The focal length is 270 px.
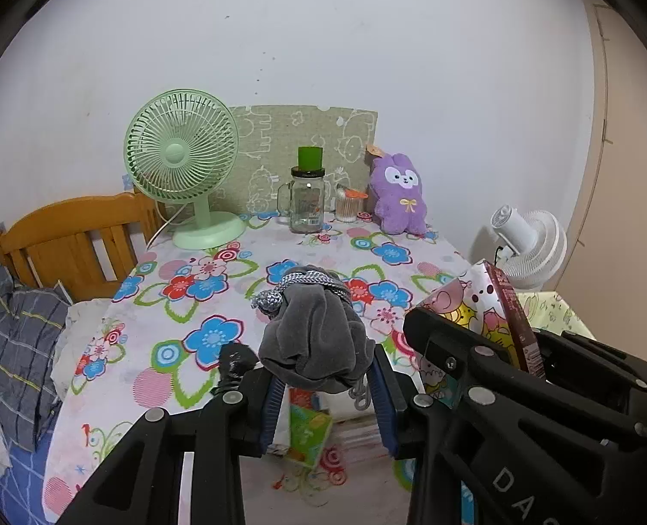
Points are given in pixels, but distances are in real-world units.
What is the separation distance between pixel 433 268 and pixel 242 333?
14.45 inches

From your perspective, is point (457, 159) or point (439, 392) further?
point (457, 159)

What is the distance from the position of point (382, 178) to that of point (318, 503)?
621 mm

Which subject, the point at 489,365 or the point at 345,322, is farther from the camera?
the point at 345,322

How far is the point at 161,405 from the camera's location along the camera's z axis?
21.8cm

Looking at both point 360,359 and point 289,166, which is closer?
point 360,359

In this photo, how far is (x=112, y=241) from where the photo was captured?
1.932ft

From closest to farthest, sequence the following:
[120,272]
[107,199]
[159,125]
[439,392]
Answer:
1. [439,392]
2. [159,125]
3. [107,199]
4. [120,272]

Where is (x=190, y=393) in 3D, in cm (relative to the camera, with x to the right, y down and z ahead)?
(-14.7, 14.1, 23.8)

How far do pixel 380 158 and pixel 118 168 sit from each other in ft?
2.294

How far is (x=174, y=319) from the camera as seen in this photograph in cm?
33.3

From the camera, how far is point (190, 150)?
36.7 cm

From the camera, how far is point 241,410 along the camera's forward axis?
71 millimetres

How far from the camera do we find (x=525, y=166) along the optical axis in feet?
2.347

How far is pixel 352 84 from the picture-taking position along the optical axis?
54.3cm

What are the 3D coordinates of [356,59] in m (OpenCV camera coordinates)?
(0.079, -0.504, 0.506)

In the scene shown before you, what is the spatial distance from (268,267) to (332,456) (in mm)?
330

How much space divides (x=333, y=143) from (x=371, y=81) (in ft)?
0.649

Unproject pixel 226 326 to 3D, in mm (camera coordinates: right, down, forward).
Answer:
(-130, 85, 330)

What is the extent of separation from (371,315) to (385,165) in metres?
0.409

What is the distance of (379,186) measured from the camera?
1.995 ft

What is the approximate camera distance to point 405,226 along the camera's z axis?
23.51 inches

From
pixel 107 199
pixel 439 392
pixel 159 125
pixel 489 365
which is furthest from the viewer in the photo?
pixel 107 199
